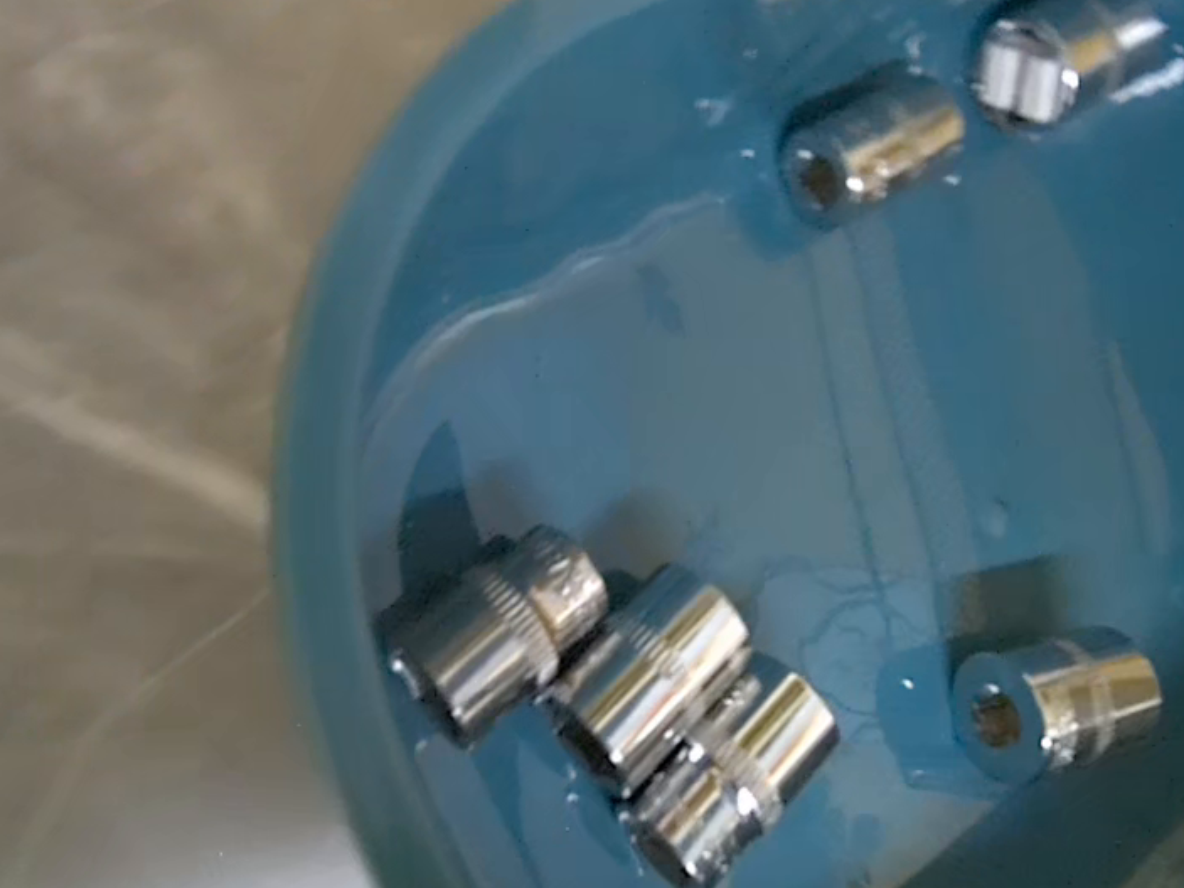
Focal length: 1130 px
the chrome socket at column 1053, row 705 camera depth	6.6 inches
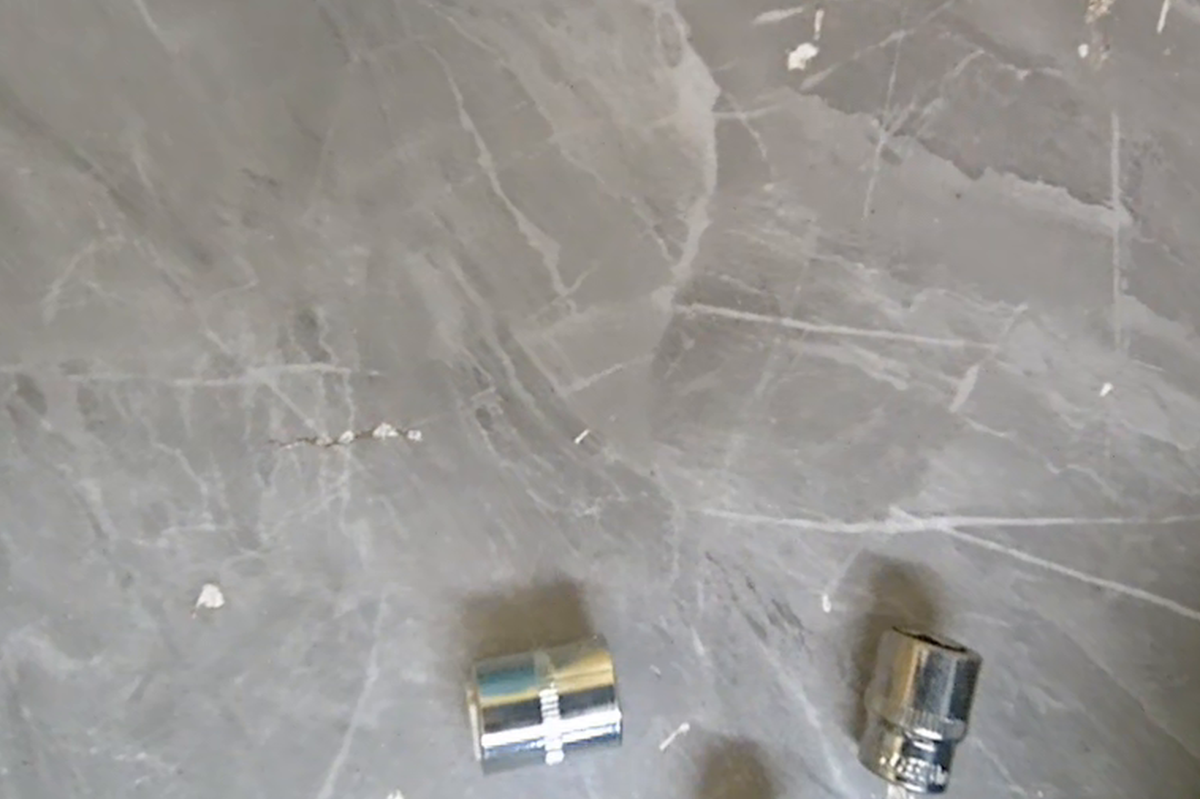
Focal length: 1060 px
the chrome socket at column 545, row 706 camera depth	7.2 inches
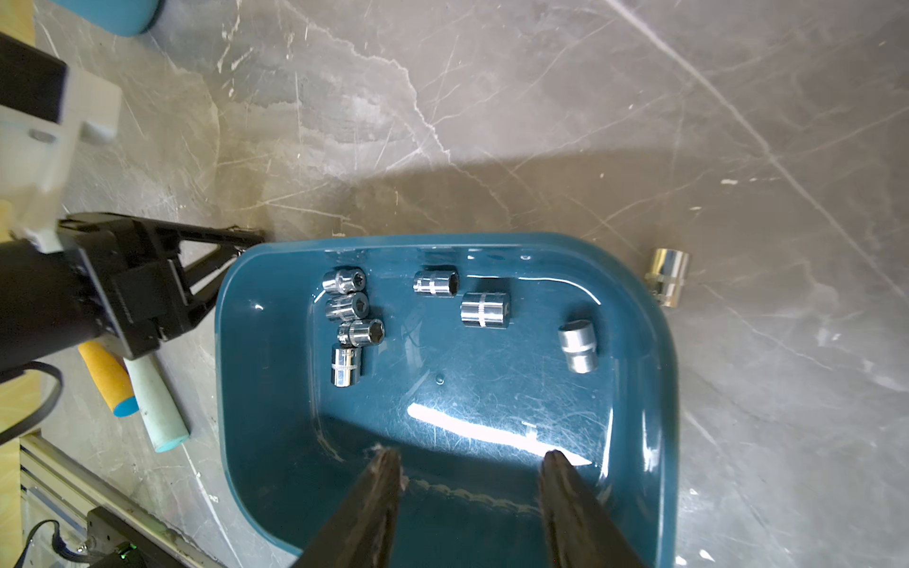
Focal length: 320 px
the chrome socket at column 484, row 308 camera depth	7.2 inches
